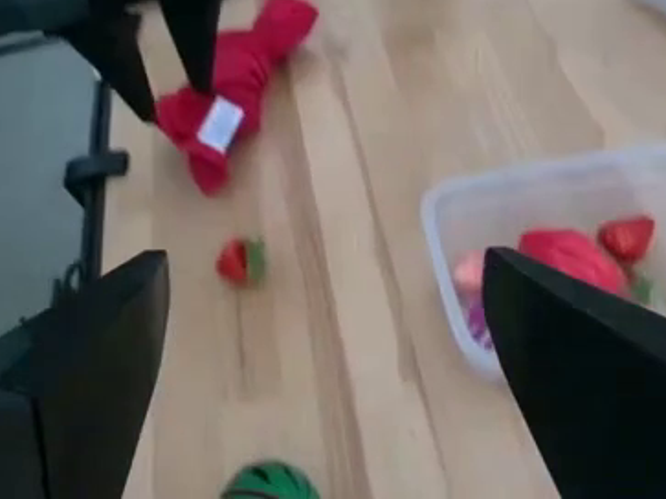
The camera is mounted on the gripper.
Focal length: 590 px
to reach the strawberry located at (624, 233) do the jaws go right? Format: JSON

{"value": true}

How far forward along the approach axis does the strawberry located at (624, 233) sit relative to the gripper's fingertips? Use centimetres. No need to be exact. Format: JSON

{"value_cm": 26}

